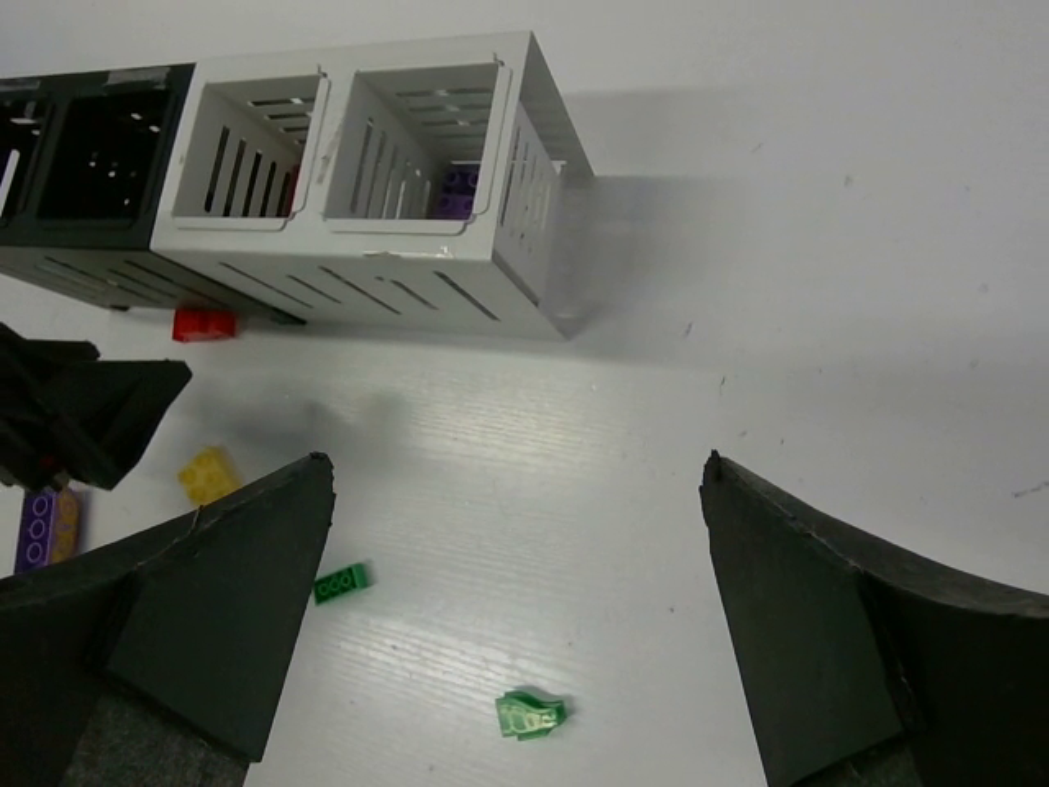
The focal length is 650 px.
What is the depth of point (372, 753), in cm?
36.9
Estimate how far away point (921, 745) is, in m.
0.067
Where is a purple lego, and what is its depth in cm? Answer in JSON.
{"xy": [49, 532], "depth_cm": 44.5}
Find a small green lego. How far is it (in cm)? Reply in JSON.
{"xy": [526, 717], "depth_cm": 33.4}
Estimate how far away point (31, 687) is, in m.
0.063
